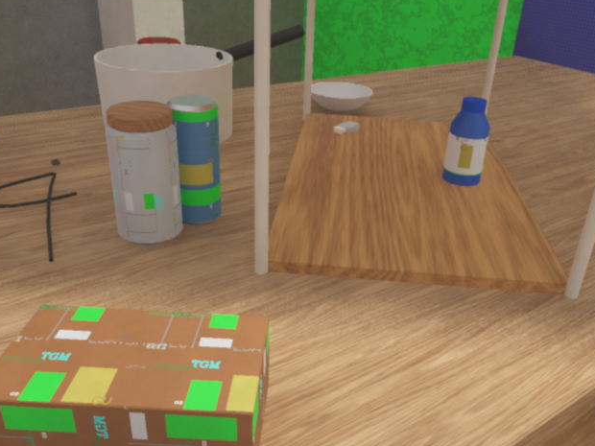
> For this image, is the camera closer to the bottle @ x=466, y=144 or not, when compared with the can @ x=198, y=157?
no
> For this image, is the camera closer to the bowl @ x=340, y=92 or not, when compared with the point at x=466, y=311?
no
> For this image, is the camera closer to the point at x=564, y=440 or not, when compared with the point at x=120, y=424?
no
> For this image, is the camera closer to the point at x=198, y=258 or not, when compared with the point at x=348, y=94?
yes
> For this image, is the camera closer to the point at x=306, y=332 or not, when compared with the point at x=146, y=113?
yes
> The point at x=466, y=311 and the can @ x=198, y=157: distance, in inches? Roughly is fine. Use a full sentence.
The estimated distance from the can @ x=198, y=157 to the point at x=466, y=311 is 12 inches.
> what is distance between the point at x=146, y=113 and the bottle @ x=466, y=144
Give it in inches. Roughly is fine. Use a full sentence.
The point at x=146, y=113 and the bottle @ x=466, y=144 are 15 inches apart.
